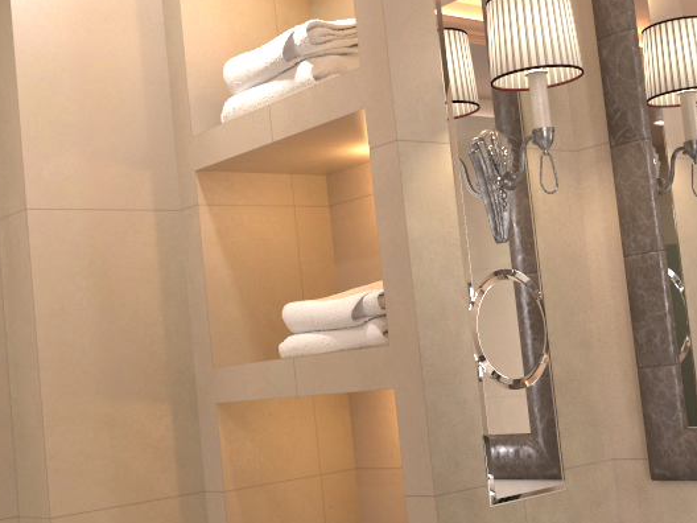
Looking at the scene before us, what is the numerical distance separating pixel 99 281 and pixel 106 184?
218mm

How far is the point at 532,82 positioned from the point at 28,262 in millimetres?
1107

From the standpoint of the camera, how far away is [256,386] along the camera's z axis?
248cm

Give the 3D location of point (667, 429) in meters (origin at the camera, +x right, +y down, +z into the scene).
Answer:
(0.61, 0.32, 2.22)

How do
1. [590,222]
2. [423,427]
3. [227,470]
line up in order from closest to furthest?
[423,427], [590,222], [227,470]

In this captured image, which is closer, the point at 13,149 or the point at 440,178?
the point at 440,178

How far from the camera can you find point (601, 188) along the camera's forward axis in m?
2.38

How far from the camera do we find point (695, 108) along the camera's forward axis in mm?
2181

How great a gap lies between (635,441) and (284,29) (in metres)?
1.30

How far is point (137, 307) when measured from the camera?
2603mm

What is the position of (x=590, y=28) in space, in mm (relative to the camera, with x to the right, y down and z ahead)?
(499, -480, 2394)

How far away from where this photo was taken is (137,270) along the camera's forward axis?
2.61 meters

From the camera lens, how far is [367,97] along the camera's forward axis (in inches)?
85.9

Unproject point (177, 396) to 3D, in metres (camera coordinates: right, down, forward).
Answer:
(-0.38, 0.30, 2.64)

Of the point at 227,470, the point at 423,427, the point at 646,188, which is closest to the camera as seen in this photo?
the point at 423,427

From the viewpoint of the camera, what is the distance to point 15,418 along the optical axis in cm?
253

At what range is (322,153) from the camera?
8.53 feet

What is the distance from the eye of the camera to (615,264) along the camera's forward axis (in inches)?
92.8

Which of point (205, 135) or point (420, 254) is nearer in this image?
point (420, 254)

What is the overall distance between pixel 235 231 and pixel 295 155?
247mm

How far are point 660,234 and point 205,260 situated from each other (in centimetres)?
101

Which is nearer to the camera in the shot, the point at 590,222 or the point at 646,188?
the point at 646,188

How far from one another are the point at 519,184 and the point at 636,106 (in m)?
0.29
